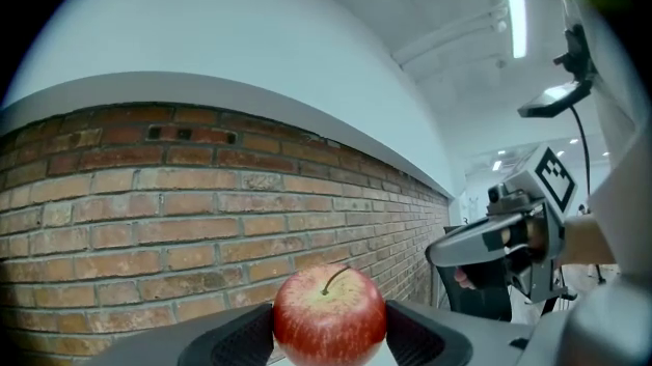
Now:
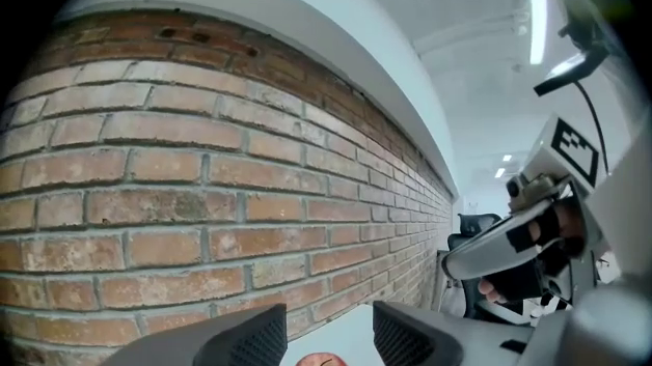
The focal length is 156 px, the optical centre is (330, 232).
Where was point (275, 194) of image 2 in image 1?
[268, 260]
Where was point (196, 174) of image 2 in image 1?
[213, 259]
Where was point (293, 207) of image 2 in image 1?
[282, 265]
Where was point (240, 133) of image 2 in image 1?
[236, 222]
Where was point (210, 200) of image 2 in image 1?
[225, 274]
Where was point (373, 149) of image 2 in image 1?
[349, 193]
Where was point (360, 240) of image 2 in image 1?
hidden
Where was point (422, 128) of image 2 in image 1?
[398, 158]
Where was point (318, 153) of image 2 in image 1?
[298, 218]
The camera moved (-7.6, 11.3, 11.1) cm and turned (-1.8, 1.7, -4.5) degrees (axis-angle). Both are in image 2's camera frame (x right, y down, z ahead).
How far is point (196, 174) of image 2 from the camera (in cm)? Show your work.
Same point in image 1: (213, 259)
Lens distortion: too large to triangulate
Estimated depth ≈ 17.8 cm
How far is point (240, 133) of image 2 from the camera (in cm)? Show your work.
Same point in image 1: (236, 222)
Lens distortion: too large to triangulate
Estimated depth ≈ 21.5 cm
